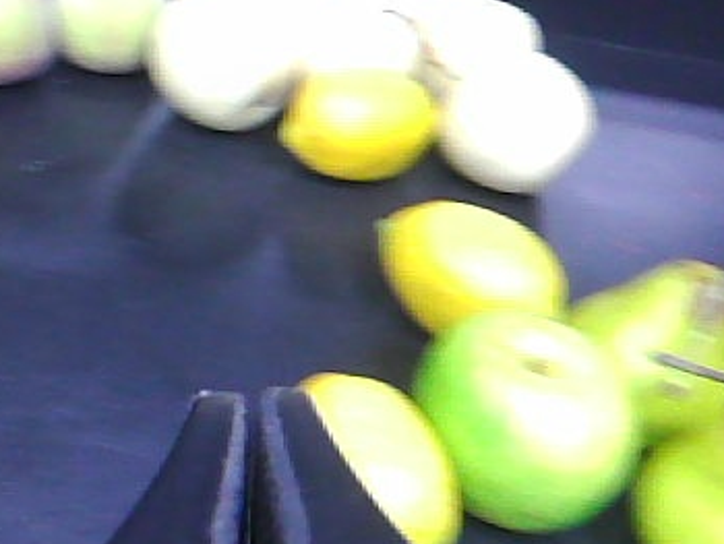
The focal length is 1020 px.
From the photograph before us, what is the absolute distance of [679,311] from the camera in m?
0.431

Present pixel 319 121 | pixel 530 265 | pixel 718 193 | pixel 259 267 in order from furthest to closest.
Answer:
1. pixel 718 193
2. pixel 319 121
3. pixel 259 267
4. pixel 530 265

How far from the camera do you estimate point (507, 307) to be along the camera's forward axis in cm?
46.1

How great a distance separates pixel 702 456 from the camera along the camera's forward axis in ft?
1.277

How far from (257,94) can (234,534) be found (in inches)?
20.35

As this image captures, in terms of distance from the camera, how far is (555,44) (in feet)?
2.659

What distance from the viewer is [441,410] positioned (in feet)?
1.293

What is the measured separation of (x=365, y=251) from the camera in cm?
55.0

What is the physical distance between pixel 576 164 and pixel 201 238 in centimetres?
26.4

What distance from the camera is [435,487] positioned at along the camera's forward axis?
36.8 centimetres

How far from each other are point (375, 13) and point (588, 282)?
0.684 feet

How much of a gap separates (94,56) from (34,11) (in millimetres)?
49

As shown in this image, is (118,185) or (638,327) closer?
(638,327)

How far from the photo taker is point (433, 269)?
47.1 cm

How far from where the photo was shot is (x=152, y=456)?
409mm

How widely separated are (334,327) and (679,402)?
6.12 inches

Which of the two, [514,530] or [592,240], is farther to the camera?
[592,240]

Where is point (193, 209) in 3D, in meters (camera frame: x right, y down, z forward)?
(-0.092, -0.033, 0.548)

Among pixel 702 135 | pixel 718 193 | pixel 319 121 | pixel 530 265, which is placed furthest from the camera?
pixel 702 135

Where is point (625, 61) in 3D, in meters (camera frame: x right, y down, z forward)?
(0.201, -0.163, 0.808)

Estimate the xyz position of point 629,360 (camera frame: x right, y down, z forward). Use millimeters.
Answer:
(107, 36, 433)

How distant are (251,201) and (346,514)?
1.582ft
